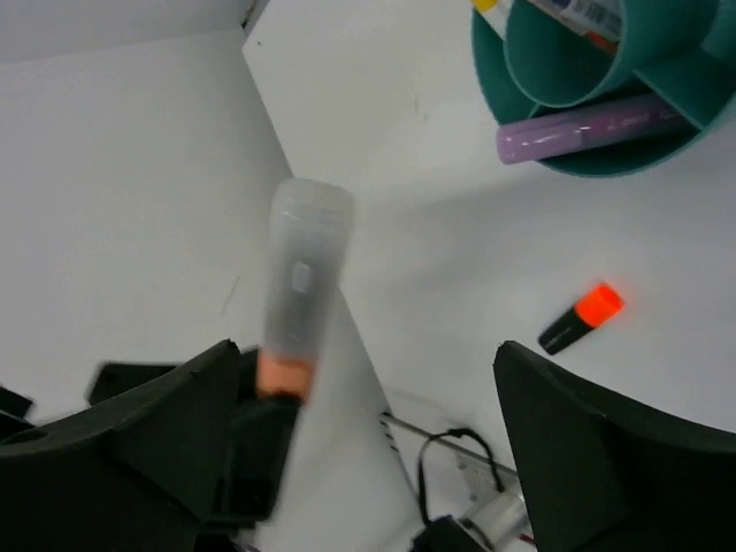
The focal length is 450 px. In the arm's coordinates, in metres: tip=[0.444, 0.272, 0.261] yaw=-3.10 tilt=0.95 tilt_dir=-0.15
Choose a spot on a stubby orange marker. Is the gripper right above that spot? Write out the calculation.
Stubby orange marker: at (602, 304)
Spot straight below the gripper: (724, 147)
Offset right in the picture ≈ -0.025 m
Offset up in the picture ≈ -0.142 m
Picture right, in the arm's axes = (cos(yaw), sin(yaw)) = (cos(-3.10), sin(-3.10)) = (-0.999, -0.042)
Picture up, in the arm's axes = (-sin(yaw), cos(yaw)) = (0.042, -0.999)
Move = offset right · picture right + offset up · picture up = -0.025 · (-0.999, -0.042) + (-0.142) · (0.042, -0.999) = (0.019, 0.143) m
New position = tip + move = (0.444, 0.272) + (0.019, 0.143) = (0.463, 0.415) m
Length of the move = √(0.019² + 0.143²) = 0.144 m
Lined up (within 0.02 m)? 0.144 ≥ 0.02, so no
